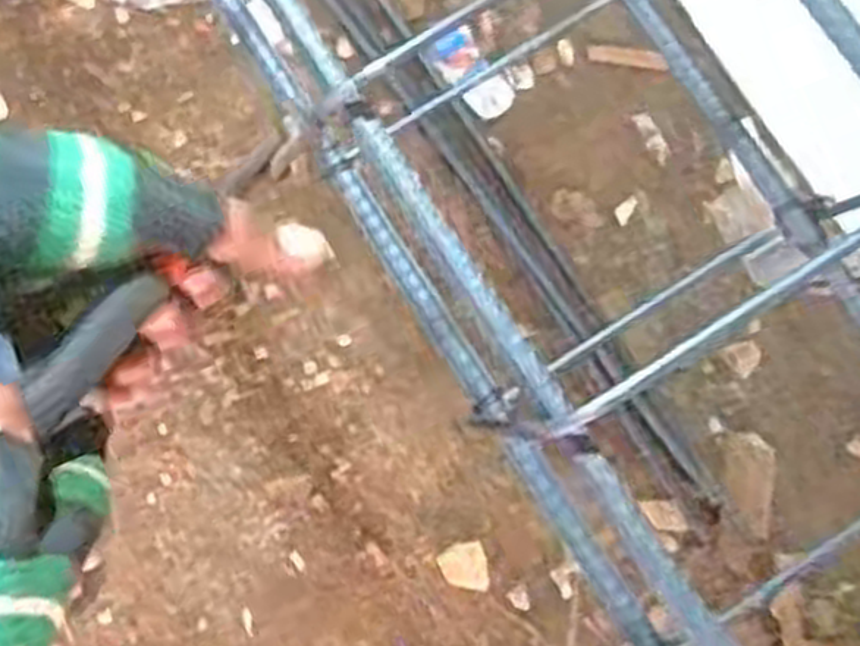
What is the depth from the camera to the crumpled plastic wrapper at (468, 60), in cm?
142.5
